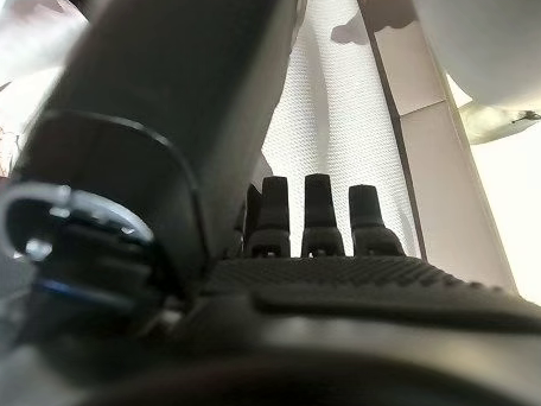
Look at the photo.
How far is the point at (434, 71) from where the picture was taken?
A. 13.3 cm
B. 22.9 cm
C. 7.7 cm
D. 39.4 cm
D.

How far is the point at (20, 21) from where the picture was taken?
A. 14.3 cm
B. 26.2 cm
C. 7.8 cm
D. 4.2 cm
B.

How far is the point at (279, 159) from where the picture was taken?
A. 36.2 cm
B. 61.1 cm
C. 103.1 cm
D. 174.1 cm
A.

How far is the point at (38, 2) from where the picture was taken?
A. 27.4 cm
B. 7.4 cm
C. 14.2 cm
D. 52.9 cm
A.

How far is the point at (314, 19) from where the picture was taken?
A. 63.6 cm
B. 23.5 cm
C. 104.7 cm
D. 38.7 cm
D.

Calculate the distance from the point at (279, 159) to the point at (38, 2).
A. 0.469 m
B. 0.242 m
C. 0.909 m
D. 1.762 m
B.

